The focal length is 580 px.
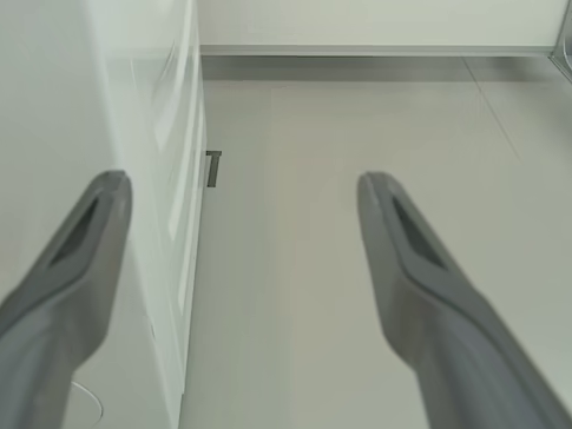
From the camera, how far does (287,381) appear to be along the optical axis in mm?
578

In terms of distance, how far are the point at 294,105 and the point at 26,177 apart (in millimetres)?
701

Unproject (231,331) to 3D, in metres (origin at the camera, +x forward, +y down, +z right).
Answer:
(0.619, 0.123, -0.060)

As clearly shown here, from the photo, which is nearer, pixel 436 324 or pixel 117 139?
pixel 436 324

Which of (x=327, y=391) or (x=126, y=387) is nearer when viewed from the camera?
(x=126, y=387)

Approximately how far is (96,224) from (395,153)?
811mm

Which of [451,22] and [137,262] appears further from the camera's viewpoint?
[451,22]

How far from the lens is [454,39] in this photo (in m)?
0.941

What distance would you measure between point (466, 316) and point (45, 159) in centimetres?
25.8

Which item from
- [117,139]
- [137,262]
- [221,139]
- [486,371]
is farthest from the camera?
[221,139]

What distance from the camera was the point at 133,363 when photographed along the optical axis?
16.52 inches

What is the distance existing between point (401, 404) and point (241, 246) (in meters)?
0.260

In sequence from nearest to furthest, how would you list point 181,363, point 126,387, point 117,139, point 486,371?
point 486,371 < point 117,139 < point 126,387 < point 181,363

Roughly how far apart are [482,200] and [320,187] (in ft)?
0.707

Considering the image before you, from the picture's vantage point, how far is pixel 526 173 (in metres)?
0.850

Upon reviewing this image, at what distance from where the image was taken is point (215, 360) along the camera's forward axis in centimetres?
59.0

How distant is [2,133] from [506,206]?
67.6 centimetres

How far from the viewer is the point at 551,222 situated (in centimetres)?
77.6

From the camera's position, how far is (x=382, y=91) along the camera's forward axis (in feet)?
3.308

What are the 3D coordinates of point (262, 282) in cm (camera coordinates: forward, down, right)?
(67.2, 7.6, -3.0)

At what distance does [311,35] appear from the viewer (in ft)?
2.993

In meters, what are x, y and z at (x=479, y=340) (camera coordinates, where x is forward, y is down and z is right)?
(0.083, 0.017, 0.026)

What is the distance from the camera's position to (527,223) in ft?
2.539
